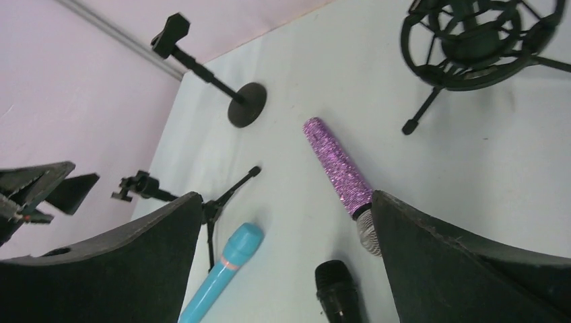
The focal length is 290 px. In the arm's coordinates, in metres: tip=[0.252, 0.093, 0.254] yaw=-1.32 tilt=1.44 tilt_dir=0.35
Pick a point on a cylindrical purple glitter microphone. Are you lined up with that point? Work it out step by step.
Cylindrical purple glitter microphone: pixel (351, 188)
Going straight down, the gripper lands at: (426, 265)
Error right in the image ≈ -0.057 m
Error up in the image ≈ 0.094 m
Image right, in the arm's axes = (cos(yaw), sin(yaw)) = (cos(-1.32), sin(-1.32)) = (0.248, -0.969)
Image up, in the arm's axes = (-sin(yaw), cos(yaw)) = (0.969, 0.248)
Move = error right × image right + error up × image up = -0.057 × (0.248, -0.969) + 0.094 × (0.969, 0.248) = (0.077, 0.079) m
Goal = tip + move = (0.252, 0.093) + (0.077, 0.079) = (0.329, 0.172) m
Distance to move = √(0.077² + 0.079²) = 0.110 m
Lined up (within 0.02 m)? 0.110 ≥ 0.02, so no
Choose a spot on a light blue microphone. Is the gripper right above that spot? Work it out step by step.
Light blue microphone: pixel (244, 241)
Going straight down, the gripper lands at: (426, 265)
Error right in the image ≈ -0.245 m
Error up in the image ≈ 0.058 m
Image right, in the arm's axes = (cos(yaw), sin(yaw)) = (cos(-1.32), sin(-1.32)) = (0.248, -0.969)
Image up, in the arm's axes = (-sin(yaw), cos(yaw)) = (0.969, 0.248)
Move = error right × image right + error up × image up = -0.245 × (0.248, -0.969) + 0.058 × (0.969, 0.248) = (-0.005, 0.252) m
Goal = tip + move = (0.252, 0.093) + (-0.005, 0.252) = (0.247, 0.345) m
Distance to move = √((-0.005)² + 0.252²) = 0.252 m
Lined up (within 0.02 m)? 0.252 ≥ 0.02, so no
